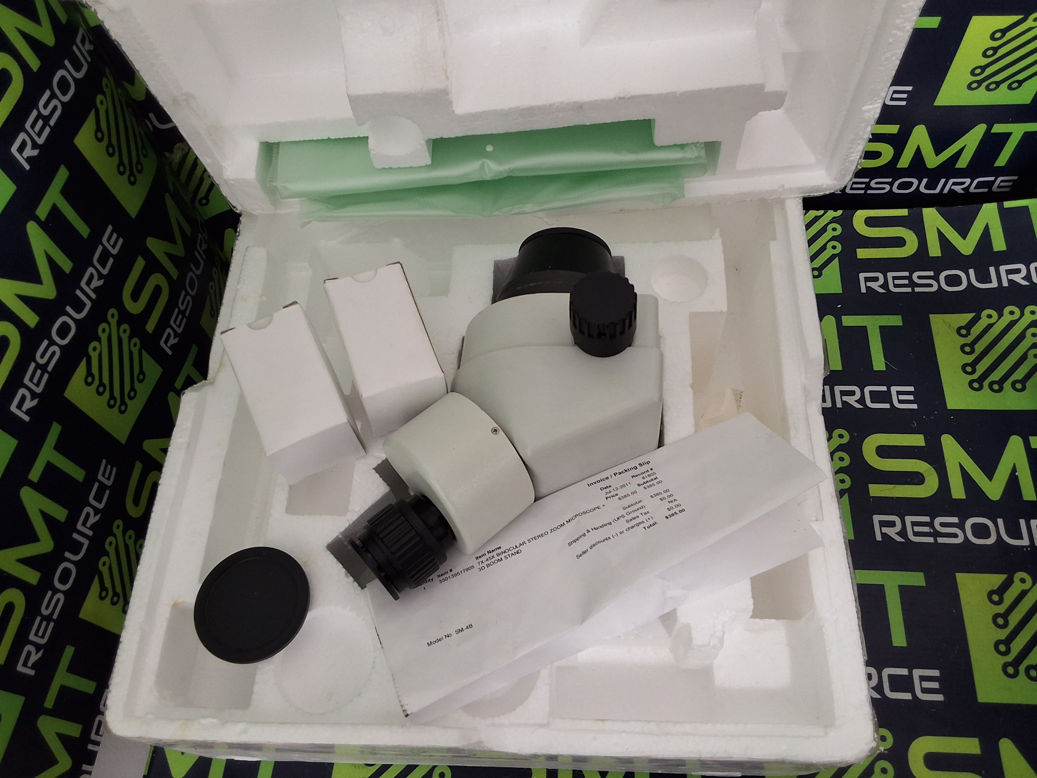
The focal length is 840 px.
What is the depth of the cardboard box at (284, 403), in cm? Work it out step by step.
Edges: (261, 319), (323, 469)
Actual size ≈ 8.4 cm
Size in the image = √((323 - 261)² + (469 - 319)²) = 162 px
Distance = focal length × actual size / size in the image = 840 × 8.4 / 162 = 43.6 cm
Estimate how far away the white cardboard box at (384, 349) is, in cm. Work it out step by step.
Edges: (359, 274), (412, 418)
Actual size ≈ 8.1 cm
Size in the image = √((412 - 359)² + (418 - 274)²) = 153 px
Distance = focal length × actual size / size in the image = 840 × 8.1 / 153 = 44.5 cm
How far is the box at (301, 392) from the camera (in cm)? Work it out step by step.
Edges: (261, 319), (323, 470)
Actual size ≈ 8.4 cm
Size in the image = √((323 - 261)² + (470 - 319)²) = 163 px
Distance = focal length × actual size / size in the image = 840 × 8.4 / 163 = 43.3 cm
